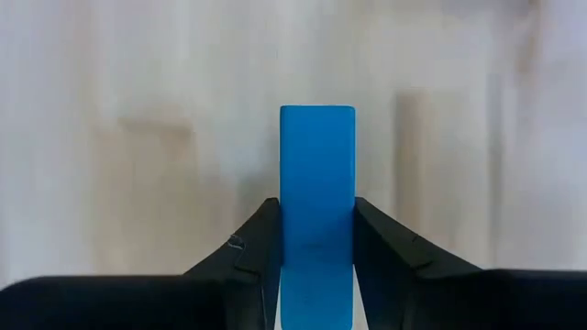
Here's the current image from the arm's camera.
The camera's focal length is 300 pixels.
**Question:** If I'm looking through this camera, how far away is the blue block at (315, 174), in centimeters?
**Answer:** Approximately 9.1 cm

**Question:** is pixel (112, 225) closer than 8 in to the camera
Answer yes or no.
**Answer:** Yes

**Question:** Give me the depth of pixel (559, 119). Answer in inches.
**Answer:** Approximately 5.3 in

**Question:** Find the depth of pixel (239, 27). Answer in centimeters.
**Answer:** Approximately 13.3 cm

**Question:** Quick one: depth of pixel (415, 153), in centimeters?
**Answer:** Approximately 13.5 cm

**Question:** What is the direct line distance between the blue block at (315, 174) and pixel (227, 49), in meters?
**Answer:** Approximately 0.078 m

